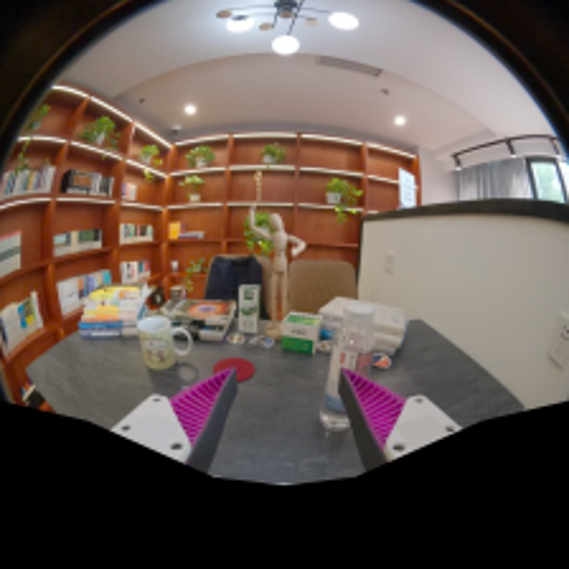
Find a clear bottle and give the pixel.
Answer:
(334, 377)

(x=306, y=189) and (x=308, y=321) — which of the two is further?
(x=306, y=189)

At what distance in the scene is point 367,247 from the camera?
1.354 metres

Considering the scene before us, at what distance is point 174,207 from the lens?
2322 mm

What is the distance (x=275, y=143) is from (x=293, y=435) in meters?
2.772

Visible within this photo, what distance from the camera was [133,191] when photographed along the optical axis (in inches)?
69.92

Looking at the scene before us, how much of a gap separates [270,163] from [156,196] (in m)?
1.548

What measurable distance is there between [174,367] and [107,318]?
1.000 ft

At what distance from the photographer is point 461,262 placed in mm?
501

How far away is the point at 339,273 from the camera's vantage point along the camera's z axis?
47.26 inches

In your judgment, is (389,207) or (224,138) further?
(389,207)

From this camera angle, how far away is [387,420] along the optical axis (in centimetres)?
7.9

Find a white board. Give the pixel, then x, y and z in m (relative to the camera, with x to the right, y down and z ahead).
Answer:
(471, 285), at (0.517, 0.007, 0.453)

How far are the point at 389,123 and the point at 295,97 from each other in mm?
1077

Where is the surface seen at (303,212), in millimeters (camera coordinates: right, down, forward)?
(205, -830, 2497)

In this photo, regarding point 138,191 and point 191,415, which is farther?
point 138,191

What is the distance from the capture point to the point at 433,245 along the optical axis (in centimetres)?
65.0

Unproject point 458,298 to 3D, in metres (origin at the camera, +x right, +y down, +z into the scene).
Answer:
(0.516, 0.046, 0.511)

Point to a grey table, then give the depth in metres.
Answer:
(285, 433), 0.271 metres

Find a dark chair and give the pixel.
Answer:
(250, 280)

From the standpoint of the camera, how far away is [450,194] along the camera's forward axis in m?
2.179
